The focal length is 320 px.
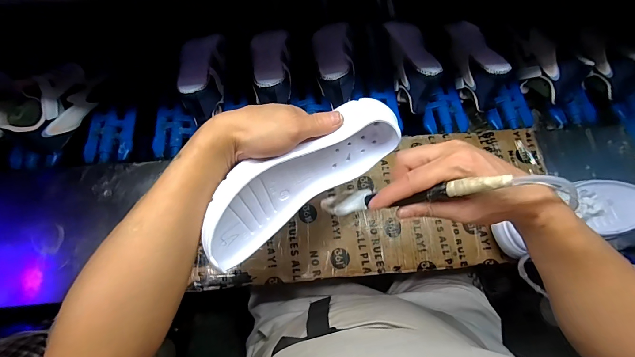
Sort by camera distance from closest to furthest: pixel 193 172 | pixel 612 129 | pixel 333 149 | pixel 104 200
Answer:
1. pixel 193 172
2. pixel 333 149
3. pixel 104 200
4. pixel 612 129

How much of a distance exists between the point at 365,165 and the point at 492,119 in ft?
1.448

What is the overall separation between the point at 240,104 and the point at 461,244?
514 mm

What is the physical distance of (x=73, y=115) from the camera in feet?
2.068

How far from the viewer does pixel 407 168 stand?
12.15 inches

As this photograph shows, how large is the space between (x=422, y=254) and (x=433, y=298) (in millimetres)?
132

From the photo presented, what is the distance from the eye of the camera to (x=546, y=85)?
673 millimetres

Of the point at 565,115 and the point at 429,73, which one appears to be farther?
the point at 565,115

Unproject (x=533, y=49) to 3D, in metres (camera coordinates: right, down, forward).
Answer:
(0.463, -0.277, 0.686)

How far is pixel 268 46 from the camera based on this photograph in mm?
656

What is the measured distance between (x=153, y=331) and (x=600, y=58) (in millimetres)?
903

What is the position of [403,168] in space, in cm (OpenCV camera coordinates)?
(8.3, -1.0, 31.1)

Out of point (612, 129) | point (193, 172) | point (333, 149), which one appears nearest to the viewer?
point (193, 172)

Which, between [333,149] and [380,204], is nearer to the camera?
[380,204]

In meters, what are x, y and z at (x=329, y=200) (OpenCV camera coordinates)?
(0.014, 0.025, 0.359)

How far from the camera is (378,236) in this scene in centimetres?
55.3

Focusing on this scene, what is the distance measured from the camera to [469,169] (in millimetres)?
272

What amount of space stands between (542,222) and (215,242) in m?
0.309

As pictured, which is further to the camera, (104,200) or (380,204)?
(104,200)

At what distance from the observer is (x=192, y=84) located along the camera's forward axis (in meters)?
0.580

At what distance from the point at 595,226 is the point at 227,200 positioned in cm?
62.1

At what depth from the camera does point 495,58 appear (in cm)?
63.2

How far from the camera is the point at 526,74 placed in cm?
69.8
